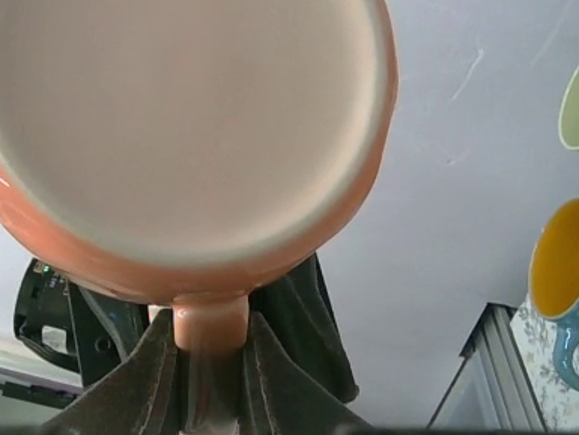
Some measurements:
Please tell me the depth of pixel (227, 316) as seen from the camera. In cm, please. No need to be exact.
roughly 11 centimetres
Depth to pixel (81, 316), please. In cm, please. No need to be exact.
roughly 22 centimetres
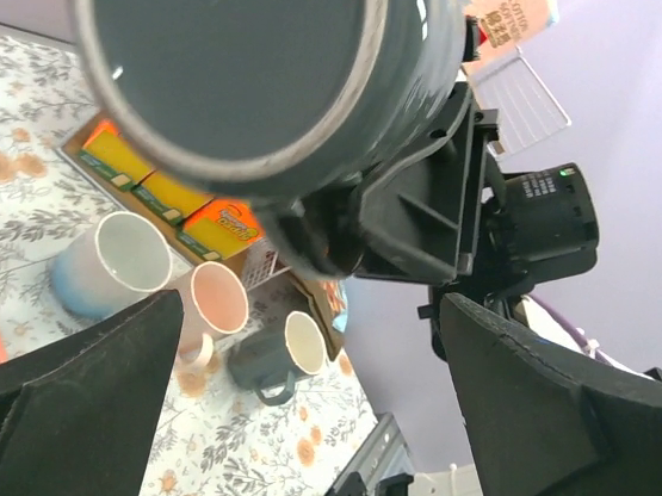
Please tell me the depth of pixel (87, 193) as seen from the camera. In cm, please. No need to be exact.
roughly 54 centimetres
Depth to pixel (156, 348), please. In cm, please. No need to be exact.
roughly 13 centimetres
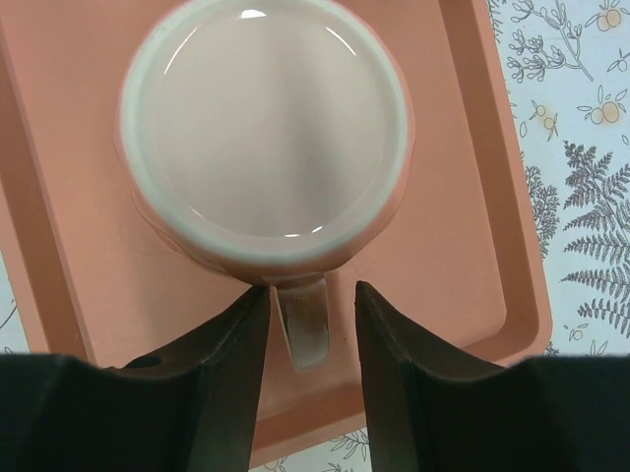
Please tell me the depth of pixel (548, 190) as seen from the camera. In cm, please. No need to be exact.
roughly 23 centimetres
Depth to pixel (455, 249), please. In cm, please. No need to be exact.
roughly 20 centimetres
